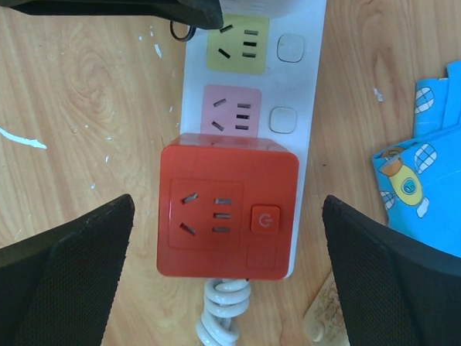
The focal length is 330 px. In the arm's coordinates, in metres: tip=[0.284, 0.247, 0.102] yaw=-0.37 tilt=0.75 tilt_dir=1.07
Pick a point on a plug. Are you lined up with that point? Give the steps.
Plug: at (228, 176)
Where the gripper would land, going straight down: (227, 202)
Error right in the picture ≈ 0.000 m
Error up in the picture ≈ 0.013 m
Picture right, in the arm's axes = (cos(yaw), sin(yaw)) = (cos(-0.37), sin(-0.37)) = (0.932, -0.362)
Picture up, in the arm's axes = (-sin(yaw), cos(yaw)) = (0.362, 0.932)
Move = error right · picture right + error up · picture up = 0.000 · (0.932, -0.362) + 0.013 · (0.362, 0.932) = (0.005, 0.012) m
New position = tip + move = (0.284, 0.247) + (0.005, 0.012) = (0.289, 0.259) m
Length of the move = √(0.005² + 0.012²) = 0.013 m
Lined up (within 0.02 m)? 0.013 < 0.02, so yes
